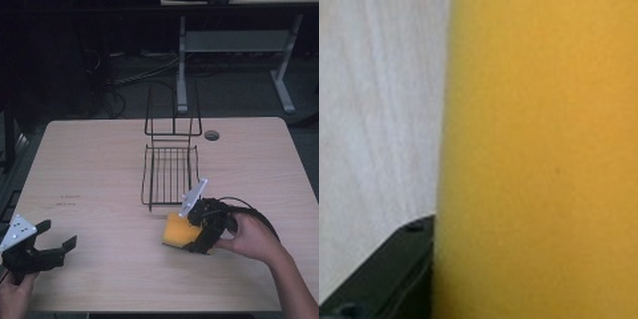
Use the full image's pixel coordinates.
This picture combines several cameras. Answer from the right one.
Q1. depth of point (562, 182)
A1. 2.9 inches.

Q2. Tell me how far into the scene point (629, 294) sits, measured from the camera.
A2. 2.8 inches.

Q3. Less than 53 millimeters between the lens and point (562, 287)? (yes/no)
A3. No.

